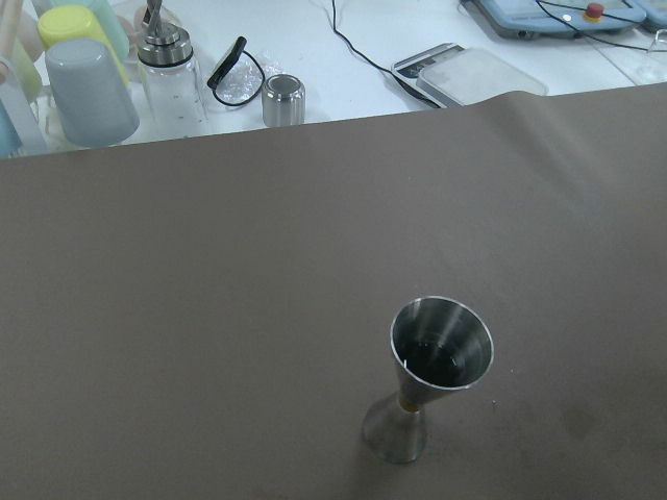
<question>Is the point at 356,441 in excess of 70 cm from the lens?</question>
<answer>nope</answer>
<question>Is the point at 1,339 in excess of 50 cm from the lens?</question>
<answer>nope</answer>
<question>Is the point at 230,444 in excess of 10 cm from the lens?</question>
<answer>yep</answer>
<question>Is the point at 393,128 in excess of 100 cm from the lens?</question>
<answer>nope</answer>
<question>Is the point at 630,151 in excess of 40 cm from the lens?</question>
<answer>yep</answer>
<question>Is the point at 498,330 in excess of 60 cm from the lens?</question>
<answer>nope</answer>
